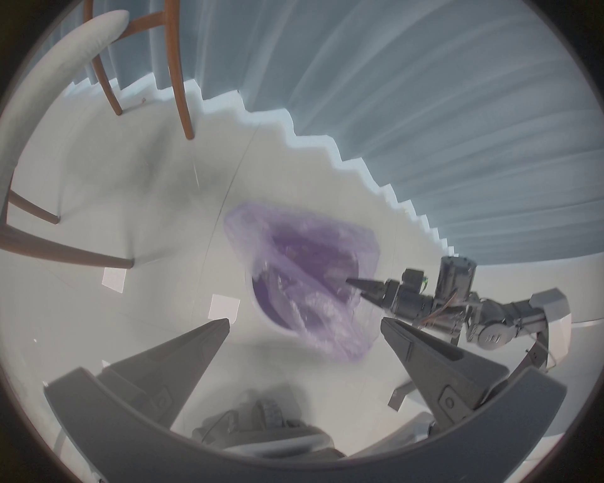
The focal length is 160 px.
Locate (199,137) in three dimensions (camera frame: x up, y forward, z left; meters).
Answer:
(0.341, 0.422, 0.333)

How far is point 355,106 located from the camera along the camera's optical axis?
44.2 cm

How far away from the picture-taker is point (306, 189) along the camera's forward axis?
0.58 metres

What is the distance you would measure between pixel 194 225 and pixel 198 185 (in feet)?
0.40

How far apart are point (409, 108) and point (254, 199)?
0.55m

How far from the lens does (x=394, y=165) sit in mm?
597

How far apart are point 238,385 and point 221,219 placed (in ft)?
1.78

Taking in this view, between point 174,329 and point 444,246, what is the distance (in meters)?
1.78

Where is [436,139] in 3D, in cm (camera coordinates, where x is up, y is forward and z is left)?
(35.7, 40.7, -46.9)

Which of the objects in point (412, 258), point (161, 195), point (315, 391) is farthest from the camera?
point (412, 258)

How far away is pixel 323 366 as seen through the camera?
54.7 cm

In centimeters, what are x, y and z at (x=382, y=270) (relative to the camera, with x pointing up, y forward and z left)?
(-13.9, 72.5, -38.5)

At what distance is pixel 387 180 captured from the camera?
2.195 ft

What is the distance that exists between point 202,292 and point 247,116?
61.9 centimetres

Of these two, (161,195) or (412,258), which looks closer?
(161,195)

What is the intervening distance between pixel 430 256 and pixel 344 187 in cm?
86.8

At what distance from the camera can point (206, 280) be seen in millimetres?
414

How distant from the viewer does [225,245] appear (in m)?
0.45

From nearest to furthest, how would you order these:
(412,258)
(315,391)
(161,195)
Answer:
(161,195) < (315,391) < (412,258)

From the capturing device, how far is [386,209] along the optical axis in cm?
78.1

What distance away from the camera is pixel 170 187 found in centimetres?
38.3

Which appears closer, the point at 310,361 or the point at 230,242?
the point at 230,242

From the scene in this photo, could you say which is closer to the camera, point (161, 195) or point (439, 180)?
point (161, 195)
